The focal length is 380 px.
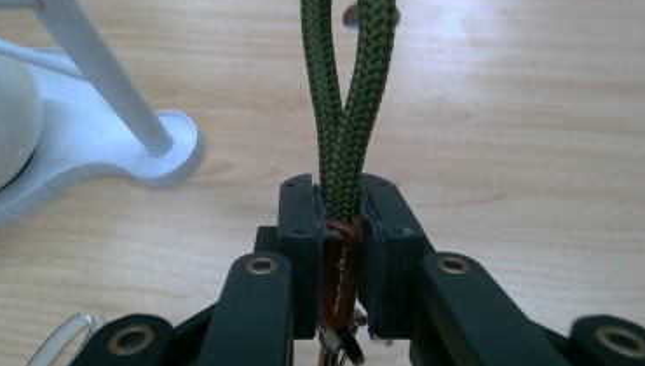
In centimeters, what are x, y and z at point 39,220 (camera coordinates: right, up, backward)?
(-20.3, -2.7, -26.0)

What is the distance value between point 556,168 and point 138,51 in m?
0.349

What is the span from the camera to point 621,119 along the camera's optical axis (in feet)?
0.867

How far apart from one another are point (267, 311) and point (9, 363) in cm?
25.2

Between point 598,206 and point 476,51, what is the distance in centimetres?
14.4

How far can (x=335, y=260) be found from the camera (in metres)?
0.092

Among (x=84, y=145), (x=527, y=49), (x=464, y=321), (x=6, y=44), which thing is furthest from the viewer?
(x=527, y=49)

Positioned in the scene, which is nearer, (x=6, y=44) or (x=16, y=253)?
(x=6, y=44)

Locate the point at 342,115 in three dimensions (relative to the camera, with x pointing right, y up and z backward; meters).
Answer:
(0.004, 0.015, -0.086)

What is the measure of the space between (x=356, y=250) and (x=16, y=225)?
0.928ft

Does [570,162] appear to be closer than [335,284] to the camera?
No

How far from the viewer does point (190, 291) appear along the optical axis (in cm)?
22.8

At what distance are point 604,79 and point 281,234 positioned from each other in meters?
0.306

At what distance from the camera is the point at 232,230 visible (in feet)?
0.807

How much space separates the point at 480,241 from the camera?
23.1cm

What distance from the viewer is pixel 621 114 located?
0.873 ft

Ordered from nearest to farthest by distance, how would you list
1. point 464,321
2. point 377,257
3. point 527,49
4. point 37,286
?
point 464,321, point 377,257, point 37,286, point 527,49

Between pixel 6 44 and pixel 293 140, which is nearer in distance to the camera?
pixel 6 44

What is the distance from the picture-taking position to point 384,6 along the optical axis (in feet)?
0.237

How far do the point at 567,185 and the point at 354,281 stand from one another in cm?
21.1

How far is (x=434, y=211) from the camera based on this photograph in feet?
0.794

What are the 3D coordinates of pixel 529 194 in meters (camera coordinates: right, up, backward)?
(0.129, -0.007, -0.243)

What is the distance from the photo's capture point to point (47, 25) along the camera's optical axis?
0.168 metres
